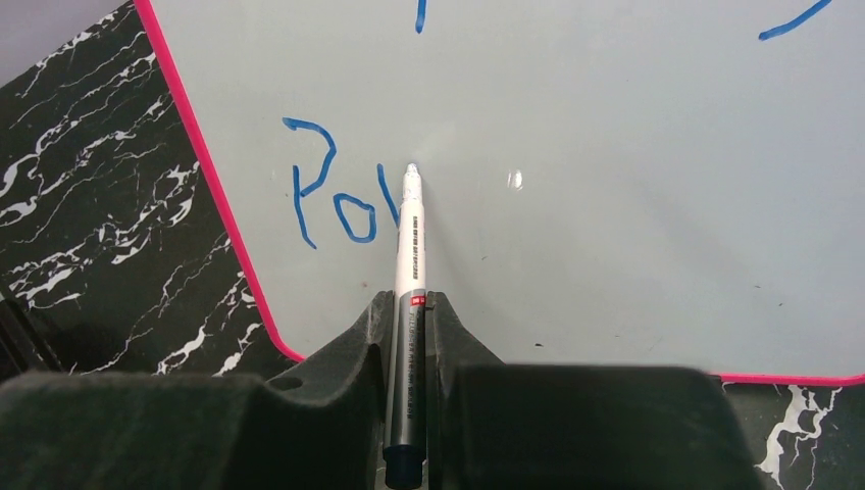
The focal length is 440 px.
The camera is 298mm above the table.
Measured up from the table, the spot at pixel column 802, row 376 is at 33mm.
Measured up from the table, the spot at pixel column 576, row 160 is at 137mm.
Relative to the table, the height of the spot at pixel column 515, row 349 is 48mm.
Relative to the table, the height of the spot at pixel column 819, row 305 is 74mm.
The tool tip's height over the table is 156mm.
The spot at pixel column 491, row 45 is 175mm above the table.
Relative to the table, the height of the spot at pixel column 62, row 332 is 0mm.
